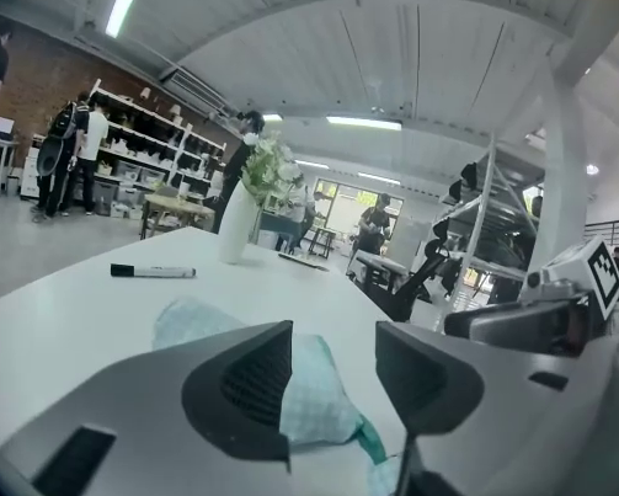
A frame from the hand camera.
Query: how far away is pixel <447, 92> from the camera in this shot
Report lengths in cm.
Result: 143.5 centimeters, roughly.
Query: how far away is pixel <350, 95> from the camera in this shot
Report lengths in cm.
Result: 228.1 centimeters, roughly.
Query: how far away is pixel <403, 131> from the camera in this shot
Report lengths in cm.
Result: 262.3 centimeters, roughly.
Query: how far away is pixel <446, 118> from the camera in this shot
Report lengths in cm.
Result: 187.0 centimeters, roughly.
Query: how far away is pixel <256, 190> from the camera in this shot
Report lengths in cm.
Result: 41.9 centimeters, roughly.
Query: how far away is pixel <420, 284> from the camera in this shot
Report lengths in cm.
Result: 128.0 centimeters, roughly.
